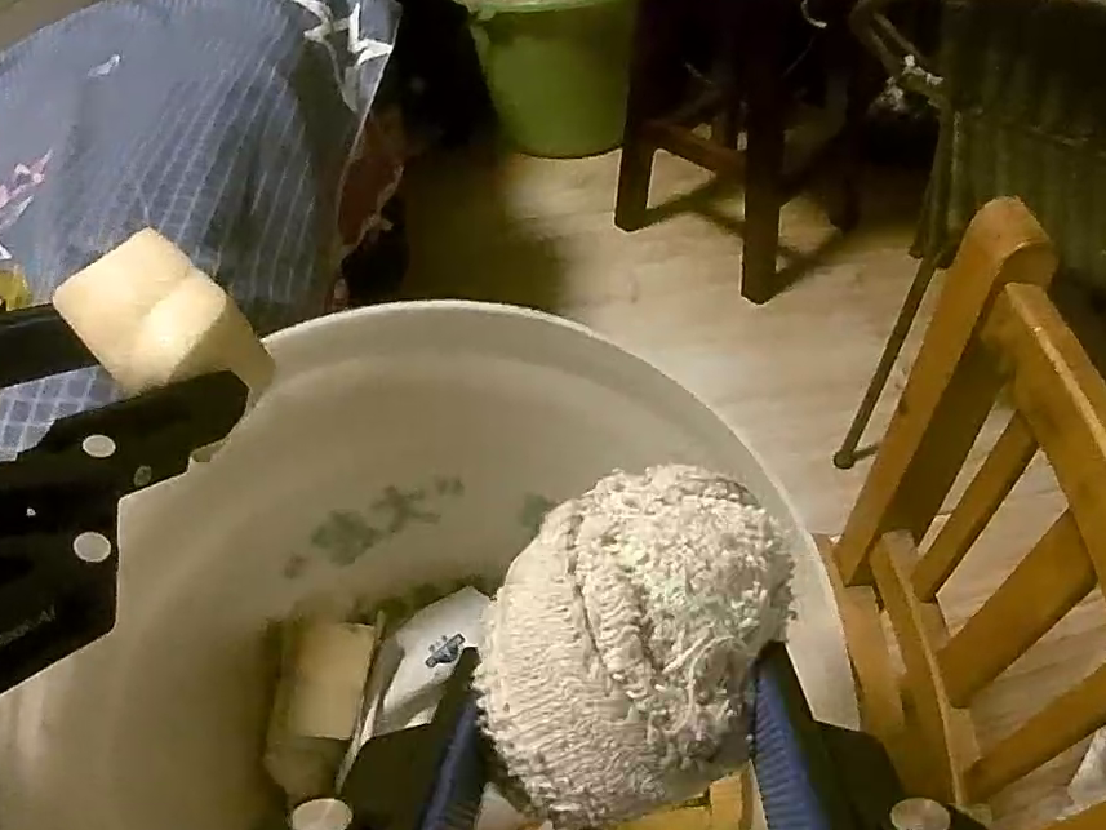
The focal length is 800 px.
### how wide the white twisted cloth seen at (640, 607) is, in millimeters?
39

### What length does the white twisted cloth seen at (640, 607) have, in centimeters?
5.7

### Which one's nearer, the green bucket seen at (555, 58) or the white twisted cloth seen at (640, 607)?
white twisted cloth

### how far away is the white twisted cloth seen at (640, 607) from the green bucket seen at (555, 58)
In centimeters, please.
113.1

